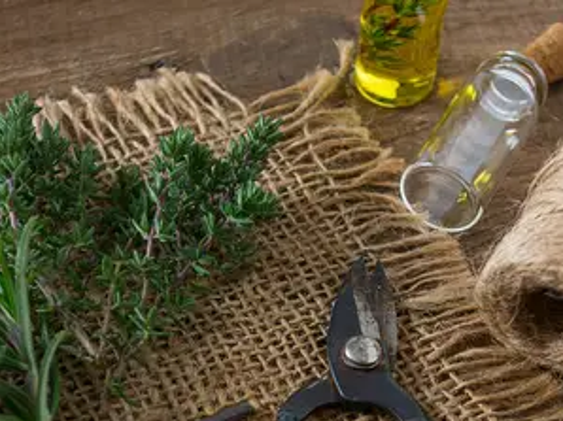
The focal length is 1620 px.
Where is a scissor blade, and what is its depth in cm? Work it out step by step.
Location: (375, 304)
Endpoints: (361, 255), (392, 365)
Span in the image = sqrt((392 - 361)^2 + (365 - 255)^2) = 114 px
Real span: about 3.9 cm
Distance from the camera = focal length * real span / span in the image = 1620 * 3.9 / 114 = 55.4 cm
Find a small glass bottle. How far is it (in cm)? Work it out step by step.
Location: (475, 142)
Endpoints: (426, 219), (528, 57)
Span in the image = sqrt((528 - 426)^2 + (219 - 57)^2) = 191 px
Real span: about 7.3 cm
Distance from the camera = focal length * real span / span in the image = 1620 * 7.3 / 191 = 61.9 cm
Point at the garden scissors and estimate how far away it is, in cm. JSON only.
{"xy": [342, 389], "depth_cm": 54.0}
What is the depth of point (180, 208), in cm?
55.2
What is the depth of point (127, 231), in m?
0.56
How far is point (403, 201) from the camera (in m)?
0.61
